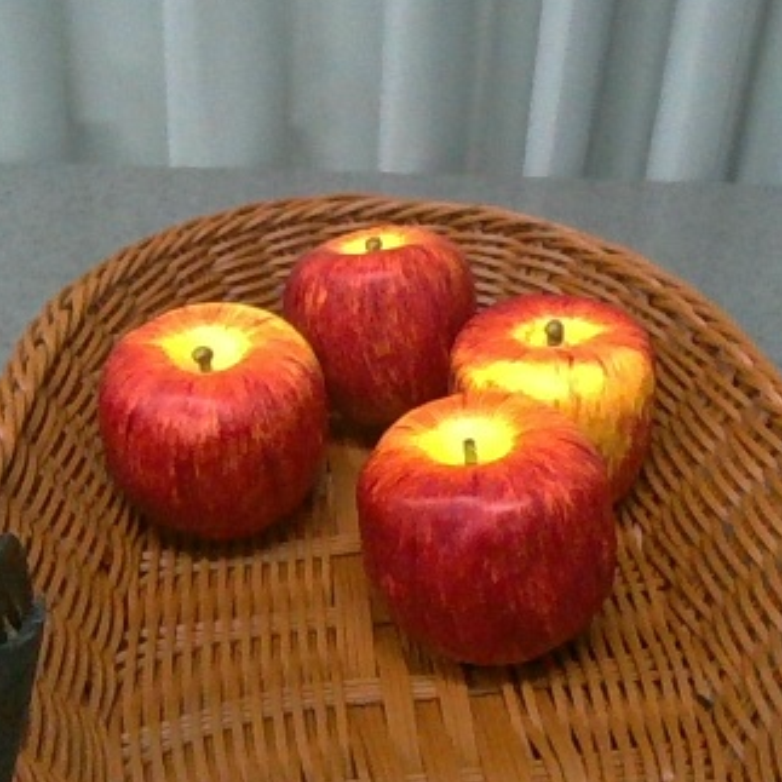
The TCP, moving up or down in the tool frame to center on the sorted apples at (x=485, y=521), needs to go 8.8 cm down.
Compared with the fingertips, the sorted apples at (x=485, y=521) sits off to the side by 2.9 cm to the right.
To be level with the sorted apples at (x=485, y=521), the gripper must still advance 10.8 cm.
